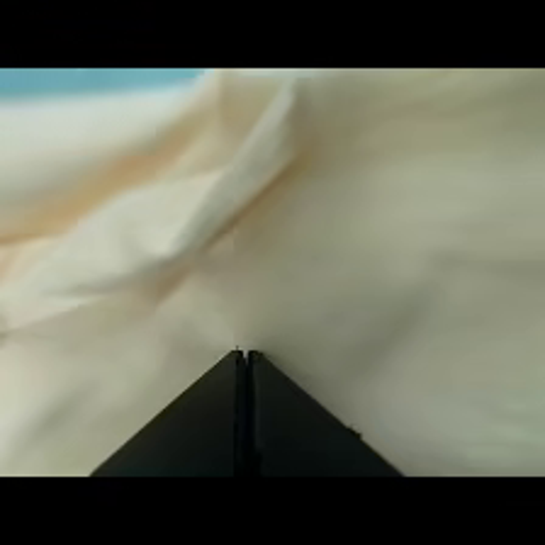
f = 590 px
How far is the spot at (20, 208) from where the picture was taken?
Roughly 19.9 cm.
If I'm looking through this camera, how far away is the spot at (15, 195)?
Around 19.8 cm.
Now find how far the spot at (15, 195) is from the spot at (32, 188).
~0.6 cm
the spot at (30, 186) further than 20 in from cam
No
